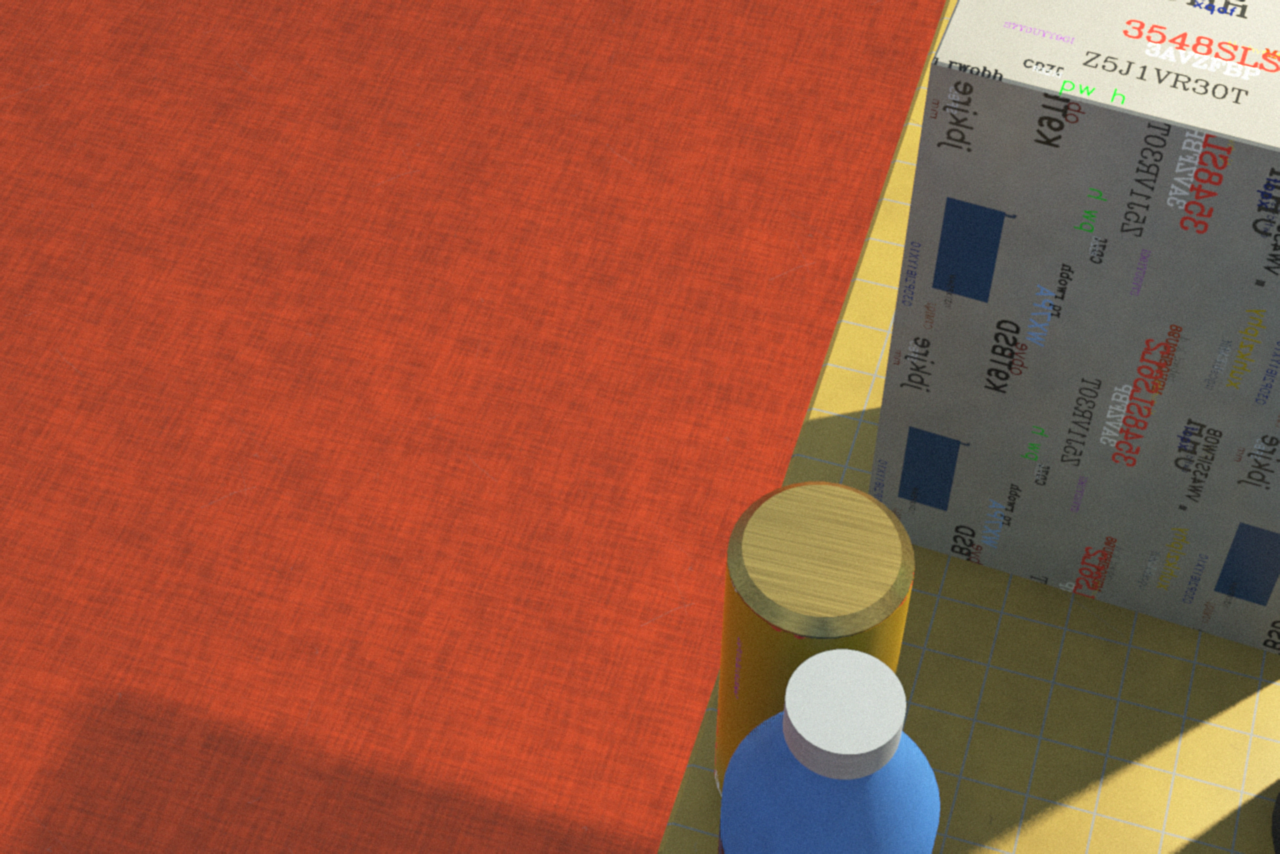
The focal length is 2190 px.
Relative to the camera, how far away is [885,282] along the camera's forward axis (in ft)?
2.802

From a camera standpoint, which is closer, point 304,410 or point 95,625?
point 95,625

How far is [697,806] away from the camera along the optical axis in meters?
0.716

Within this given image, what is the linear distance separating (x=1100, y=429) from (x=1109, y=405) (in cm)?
1.3

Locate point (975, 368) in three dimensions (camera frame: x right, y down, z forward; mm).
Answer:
(106, -19, 694)

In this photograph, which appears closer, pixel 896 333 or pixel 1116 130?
pixel 1116 130

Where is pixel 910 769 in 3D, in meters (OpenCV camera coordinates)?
(0.070, 0.089, 0.569)

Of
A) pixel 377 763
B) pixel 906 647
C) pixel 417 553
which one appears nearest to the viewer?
pixel 906 647

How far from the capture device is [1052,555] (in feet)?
2.473

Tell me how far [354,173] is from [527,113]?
0.589 feet

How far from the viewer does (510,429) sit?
1881 mm

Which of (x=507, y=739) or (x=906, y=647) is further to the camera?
(x=507, y=739)

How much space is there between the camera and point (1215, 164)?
59.4 cm

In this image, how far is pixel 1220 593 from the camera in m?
0.736

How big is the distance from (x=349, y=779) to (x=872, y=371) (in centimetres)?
95.0

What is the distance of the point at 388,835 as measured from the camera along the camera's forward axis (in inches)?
64.87

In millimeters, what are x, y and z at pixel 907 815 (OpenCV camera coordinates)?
(69, 101, 567)

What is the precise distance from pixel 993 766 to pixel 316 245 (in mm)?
1377

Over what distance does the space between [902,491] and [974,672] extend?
0.066 m

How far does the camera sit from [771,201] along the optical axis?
204.3cm

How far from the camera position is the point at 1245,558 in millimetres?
718

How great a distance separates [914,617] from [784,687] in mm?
143

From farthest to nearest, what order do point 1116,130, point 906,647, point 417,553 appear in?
point 417,553 → point 906,647 → point 1116,130
